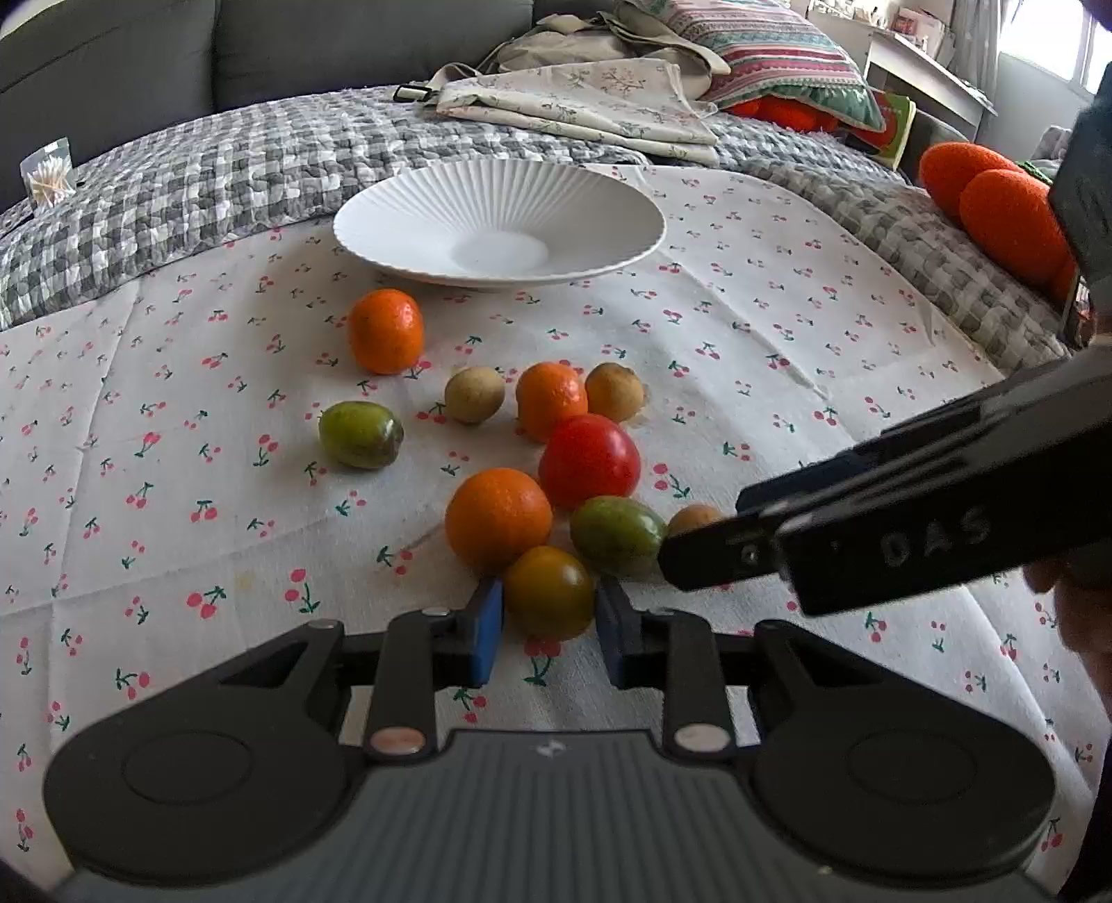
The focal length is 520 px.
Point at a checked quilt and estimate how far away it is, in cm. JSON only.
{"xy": [209, 181], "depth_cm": 32.3}
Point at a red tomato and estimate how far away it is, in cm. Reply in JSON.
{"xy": [589, 460], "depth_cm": 19.0}
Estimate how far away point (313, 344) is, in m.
0.259
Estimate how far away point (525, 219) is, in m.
0.356
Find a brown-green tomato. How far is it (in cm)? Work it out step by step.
Location: (550, 591)
Endpoints: (549, 546), (549, 642)
Apparent span = 642 - 546 = 96 px
True span ≈ 3.1 cm
Depth = focal length * true span / apparent span = 520 * 3.1 / 96 = 16.8 cm
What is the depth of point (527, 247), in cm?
34.0
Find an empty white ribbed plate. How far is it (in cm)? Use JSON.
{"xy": [418, 202], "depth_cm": 34.1}
